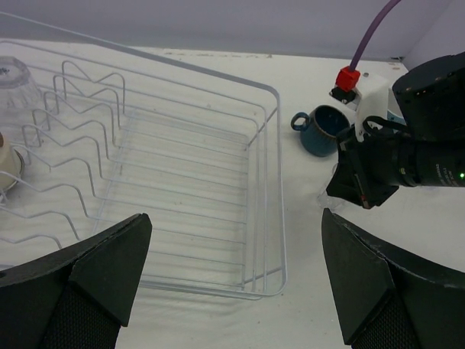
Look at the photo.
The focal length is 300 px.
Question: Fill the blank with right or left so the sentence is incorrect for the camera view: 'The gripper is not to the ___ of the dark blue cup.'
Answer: left

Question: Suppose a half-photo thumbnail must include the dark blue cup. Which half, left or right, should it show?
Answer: right

